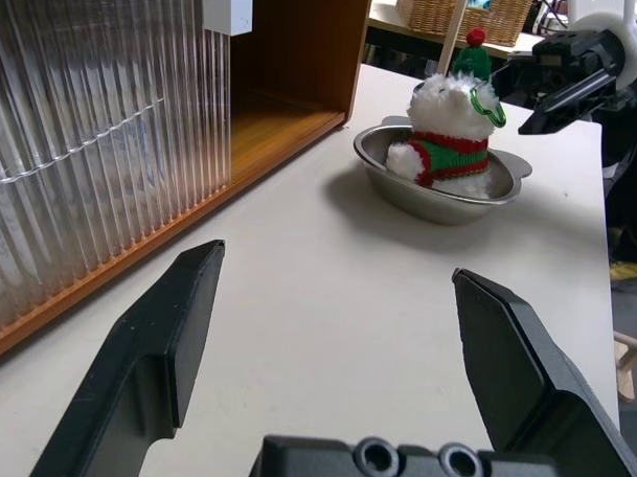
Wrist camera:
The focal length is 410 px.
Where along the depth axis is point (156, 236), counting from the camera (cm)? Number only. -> 26.7
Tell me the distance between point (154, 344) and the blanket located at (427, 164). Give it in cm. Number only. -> no blanket in view
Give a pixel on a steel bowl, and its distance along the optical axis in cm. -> (440, 188), 35.6 cm
